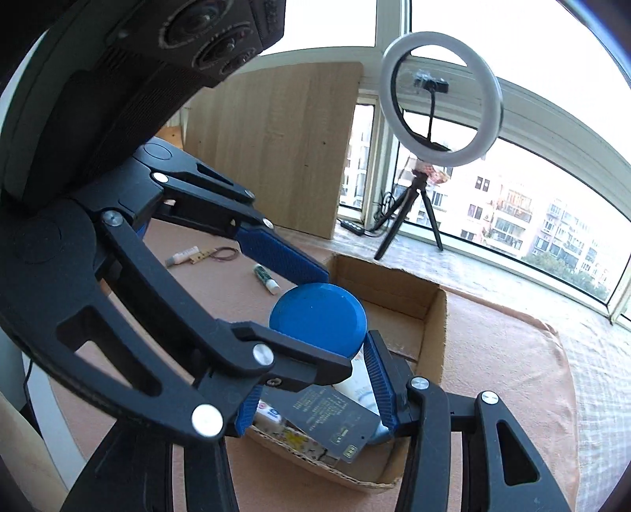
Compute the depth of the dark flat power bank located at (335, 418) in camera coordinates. approximately 17.3 centimeters
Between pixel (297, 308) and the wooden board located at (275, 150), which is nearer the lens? pixel (297, 308)
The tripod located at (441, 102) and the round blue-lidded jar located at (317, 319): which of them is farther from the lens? the tripod
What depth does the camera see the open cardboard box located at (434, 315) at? approximately 29.6 centimeters
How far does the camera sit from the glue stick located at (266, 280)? approximately 37.1 centimeters
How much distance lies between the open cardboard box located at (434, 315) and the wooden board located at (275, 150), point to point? approximately 47.4 centimeters
